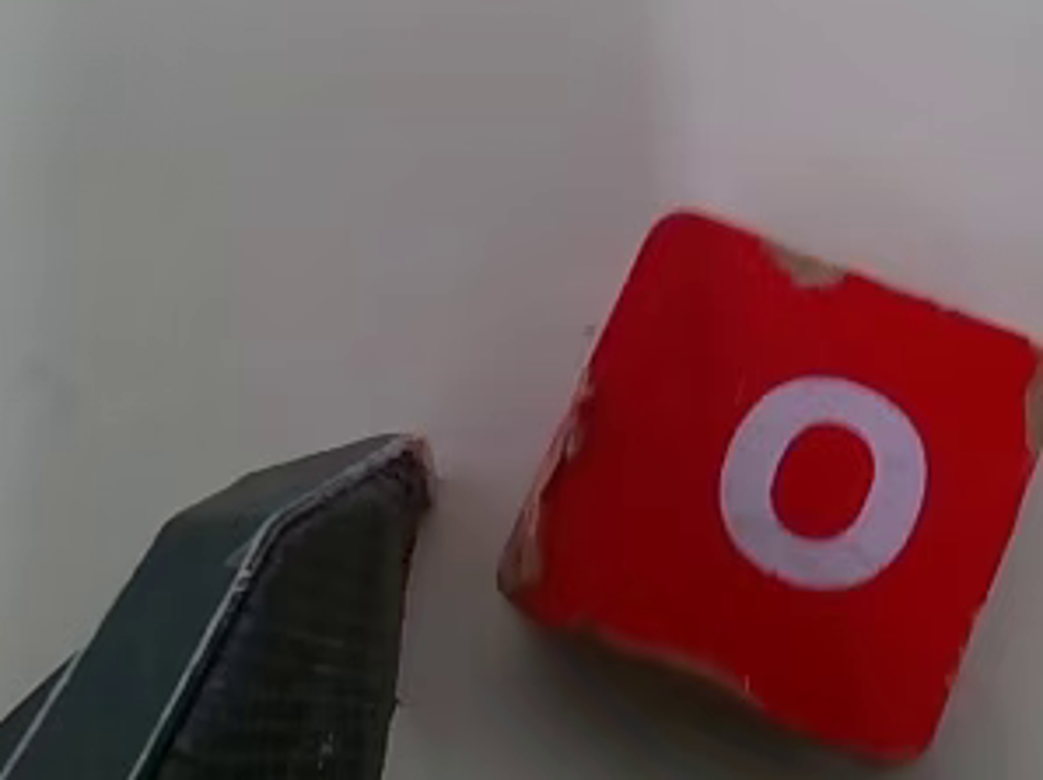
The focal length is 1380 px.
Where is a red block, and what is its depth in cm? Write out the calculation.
Position in the image: (775, 498)
Edges: (576, 405), (994, 566)
Size in the image = √((994 - 576)² + (566 - 405)²) = 448 px
Physical size ≈ 2.9 cm
Depth = focal length · physical size / size in the image = 1380 · 2.9 / 448 = 8.9 cm
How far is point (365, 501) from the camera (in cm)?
9.0
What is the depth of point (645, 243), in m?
0.093
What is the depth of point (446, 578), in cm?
9.5
